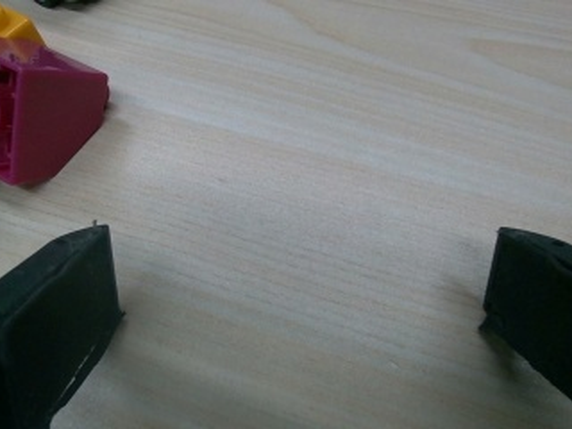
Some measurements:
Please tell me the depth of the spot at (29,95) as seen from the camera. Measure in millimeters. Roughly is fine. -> I'd say 93 mm.
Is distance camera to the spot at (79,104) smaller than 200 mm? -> Yes.
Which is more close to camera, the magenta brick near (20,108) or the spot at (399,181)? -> The magenta brick near (20,108) is in front.
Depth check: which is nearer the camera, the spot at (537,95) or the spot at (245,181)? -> The nearer one is the spot at (245,181).
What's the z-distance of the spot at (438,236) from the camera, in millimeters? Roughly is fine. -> It's roughly 108 mm from the lens.
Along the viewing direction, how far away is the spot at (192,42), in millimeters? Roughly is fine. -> Approximately 141 mm.
